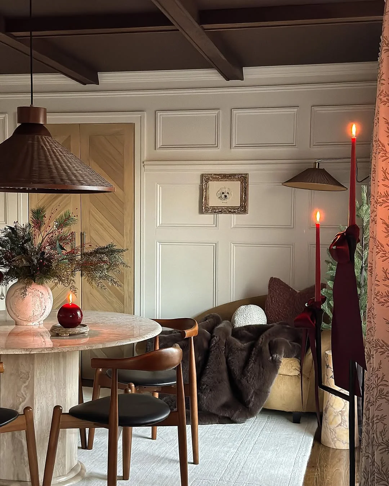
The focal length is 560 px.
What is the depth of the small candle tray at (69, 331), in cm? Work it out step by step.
Endpoints: (49, 331), (89, 329)
Actual size ≈ 19.2 cm
Size in pixels = √((89 - 49)² + (331 - 329)²) = 40 px
Depth = focal length · actual size / size in pixels = 560 · 19.2 / 40 = 268.8 cm
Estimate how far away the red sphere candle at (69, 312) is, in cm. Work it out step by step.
Endpoints: (70, 292), (70, 328)
Actual size ≈ 17.6 cm
Size in pixels = 328 - 292 = 36 px
Depth = focal length · actual size / size in pixels = 560 · 17.6 / 36 = 273.8 cm
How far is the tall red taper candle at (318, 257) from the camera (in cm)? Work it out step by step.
Endpoints: (318, 210), (318, 302)
Actual size ≈ 23.7 cm
Size in pixels = 302 - 210 = 92 px
Depth = focal length · actual size / size in pixels = 560 · 23.7 / 92 = 144.3 cm
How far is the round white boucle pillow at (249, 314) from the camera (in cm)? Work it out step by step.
Endpoints: (231, 321), (266, 317)
Actual size ≈ 28.6 cm
Size in pixels = √((266 - 231)² + (321 - 317)²) = 35 px
Depth = focal length · actual size / size in pixels = 560 · 28.6 / 35 = 457.6 cm
